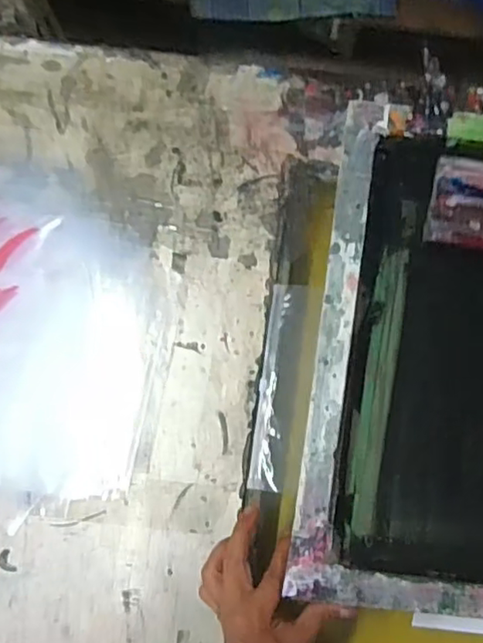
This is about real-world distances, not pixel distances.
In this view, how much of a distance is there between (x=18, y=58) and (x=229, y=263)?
294 mm

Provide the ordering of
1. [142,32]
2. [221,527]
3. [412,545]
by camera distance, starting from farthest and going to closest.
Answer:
[142,32], [221,527], [412,545]

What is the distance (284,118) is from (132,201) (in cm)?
17.0

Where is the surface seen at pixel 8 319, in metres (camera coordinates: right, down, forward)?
(-0.212, 0.007, 0.620)

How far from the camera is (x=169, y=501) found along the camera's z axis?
553 mm

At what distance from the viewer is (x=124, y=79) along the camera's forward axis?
26.73 inches

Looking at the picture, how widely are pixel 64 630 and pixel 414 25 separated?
839mm

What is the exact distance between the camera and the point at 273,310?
590mm

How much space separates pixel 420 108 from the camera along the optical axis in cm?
57.0

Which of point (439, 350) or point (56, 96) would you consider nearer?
point (439, 350)

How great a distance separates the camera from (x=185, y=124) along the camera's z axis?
658 mm

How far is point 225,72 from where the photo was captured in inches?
26.22

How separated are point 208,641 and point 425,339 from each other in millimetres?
343

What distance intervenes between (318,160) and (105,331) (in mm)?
267

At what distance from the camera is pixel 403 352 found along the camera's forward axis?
1.795 ft

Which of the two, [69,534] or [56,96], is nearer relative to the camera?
[69,534]

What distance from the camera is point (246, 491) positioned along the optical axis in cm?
54.2

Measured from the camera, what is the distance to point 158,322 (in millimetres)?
604

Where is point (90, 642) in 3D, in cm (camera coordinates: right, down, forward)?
(-13.7, 29.3, 52.5)

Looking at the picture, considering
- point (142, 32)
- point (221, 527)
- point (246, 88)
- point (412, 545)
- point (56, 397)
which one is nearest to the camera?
point (412, 545)

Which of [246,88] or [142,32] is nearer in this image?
[246,88]

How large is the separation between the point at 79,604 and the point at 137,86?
504 mm

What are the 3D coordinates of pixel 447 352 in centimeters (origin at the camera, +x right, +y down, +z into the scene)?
(19.3, 2.9, 53.9)
